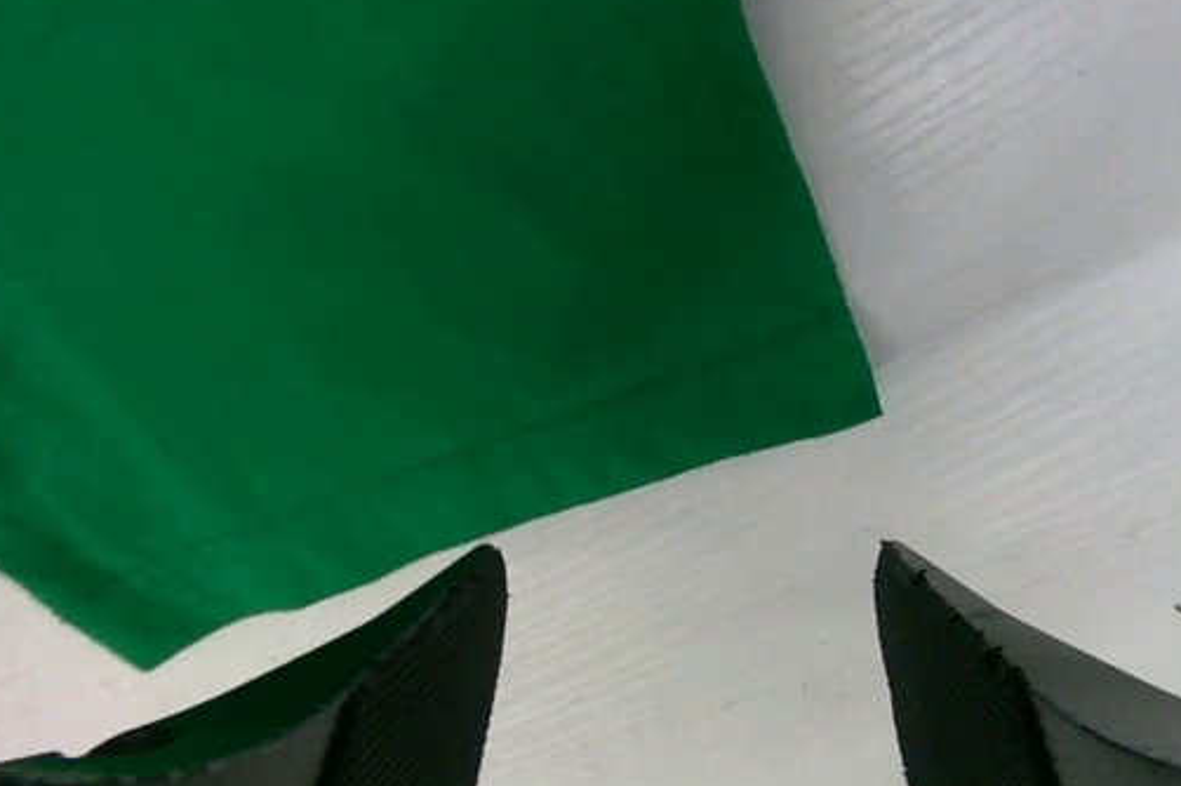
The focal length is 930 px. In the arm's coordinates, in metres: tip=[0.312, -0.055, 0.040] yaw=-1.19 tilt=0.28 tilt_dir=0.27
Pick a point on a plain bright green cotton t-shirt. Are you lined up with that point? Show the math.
Plain bright green cotton t-shirt: pixel (377, 231)
Spot straight below the gripper: (688, 426)
Offset right in the picture: about -0.050 m
Offset up in the picture: about 0.041 m
Picture right, in the arm's axes = (cos(yaw), sin(yaw)) = (cos(-1.19), sin(-1.19)) = (0.372, -0.928)
Picture up, in the arm's axes = (-sin(yaw), cos(yaw)) = (0.928, 0.372)
Move = offset right * picture right + offset up * picture up = -0.050 * (0.372, -0.928) + 0.041 * (0.928, 0.372) = (0.019, 0.062) m
New position = tip + move = (0.312, -0.055) + (0.019, 0.062) = (0.331, 0.007) m
Length of the move = sqrt(0.019^2 + 0.062^2) = 0.065 m
Lined up (within 0.02 m)? 0.065 >= 0.02, so no
